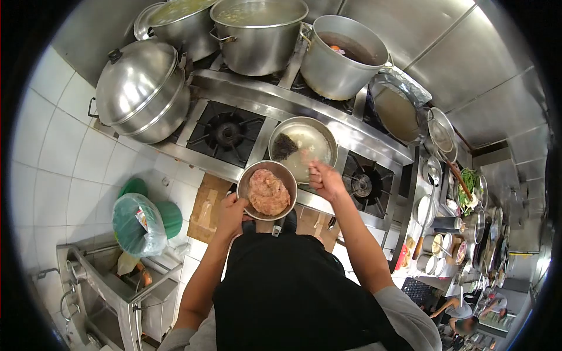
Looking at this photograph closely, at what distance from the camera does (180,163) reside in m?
1.189

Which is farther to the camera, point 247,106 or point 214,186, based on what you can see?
point 214,186

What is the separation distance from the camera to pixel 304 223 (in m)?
1.371

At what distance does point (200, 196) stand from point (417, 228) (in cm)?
148.4

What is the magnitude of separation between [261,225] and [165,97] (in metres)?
1.011

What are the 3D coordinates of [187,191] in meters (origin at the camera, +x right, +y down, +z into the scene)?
(-0.758, 0.048, 1.258)

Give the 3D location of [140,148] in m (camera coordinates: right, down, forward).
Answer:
(-1.182, -0.296, 1.098)

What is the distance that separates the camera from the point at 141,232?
2.911ft

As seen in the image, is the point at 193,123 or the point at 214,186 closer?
the point at 193,123

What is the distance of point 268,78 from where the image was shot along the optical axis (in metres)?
0.688

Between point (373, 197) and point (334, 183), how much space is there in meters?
0.466

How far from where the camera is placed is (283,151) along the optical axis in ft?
2.354

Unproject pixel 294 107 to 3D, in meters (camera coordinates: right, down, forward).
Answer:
(0.047, -0.358, 0.773)

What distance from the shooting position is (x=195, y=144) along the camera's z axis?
2.281ft

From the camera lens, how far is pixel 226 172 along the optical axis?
2.350 ft

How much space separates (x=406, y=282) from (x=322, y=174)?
172.0 cm

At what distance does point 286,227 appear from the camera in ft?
4.137

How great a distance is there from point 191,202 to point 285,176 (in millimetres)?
1012

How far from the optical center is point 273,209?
1.653ft

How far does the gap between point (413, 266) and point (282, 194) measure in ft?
2.577

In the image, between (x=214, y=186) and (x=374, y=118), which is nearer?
(x=374, y=118)
